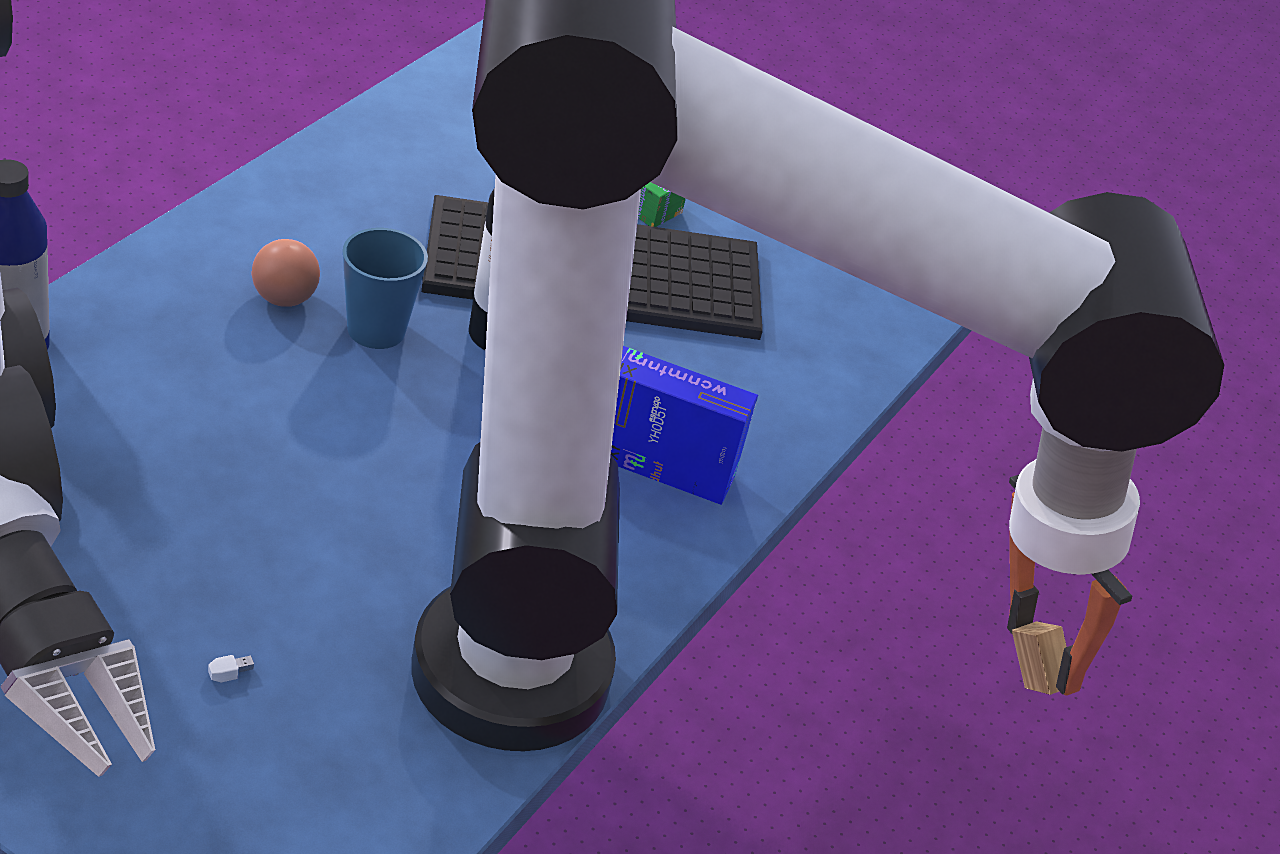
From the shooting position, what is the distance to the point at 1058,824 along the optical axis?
228.3 centimetres

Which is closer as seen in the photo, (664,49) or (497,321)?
(664,49)

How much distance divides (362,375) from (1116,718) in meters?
1.163

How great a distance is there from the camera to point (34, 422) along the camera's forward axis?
1.239 m

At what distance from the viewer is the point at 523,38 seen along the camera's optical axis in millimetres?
1047

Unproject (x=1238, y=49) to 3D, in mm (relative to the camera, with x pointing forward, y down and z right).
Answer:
(3704, -690, 1094)

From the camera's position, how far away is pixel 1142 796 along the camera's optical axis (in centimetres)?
233.6

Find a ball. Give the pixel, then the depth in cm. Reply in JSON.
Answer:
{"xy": [285, 272], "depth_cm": 167.6}

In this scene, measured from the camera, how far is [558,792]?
219.3 cm

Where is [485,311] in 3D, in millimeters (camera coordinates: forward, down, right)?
(1695, -97, -129)

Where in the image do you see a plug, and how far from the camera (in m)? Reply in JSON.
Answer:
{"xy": [229, 667], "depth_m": 1.406}

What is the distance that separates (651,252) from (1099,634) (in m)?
0.636

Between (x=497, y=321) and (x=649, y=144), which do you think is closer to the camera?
(x=649, y=144)

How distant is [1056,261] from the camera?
3.887 feet

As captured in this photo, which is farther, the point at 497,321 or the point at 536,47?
the point at 497,321

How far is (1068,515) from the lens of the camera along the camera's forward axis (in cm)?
131.7

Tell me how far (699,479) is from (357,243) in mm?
346

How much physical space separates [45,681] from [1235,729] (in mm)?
1651

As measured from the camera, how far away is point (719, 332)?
1.787 m
